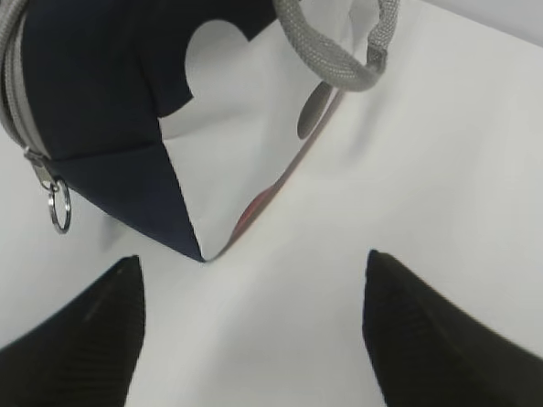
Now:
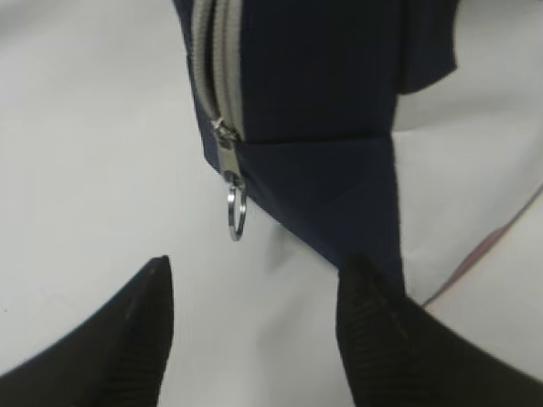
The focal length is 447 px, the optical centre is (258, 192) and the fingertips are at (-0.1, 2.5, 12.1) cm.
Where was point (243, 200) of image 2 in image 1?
[67, 201]
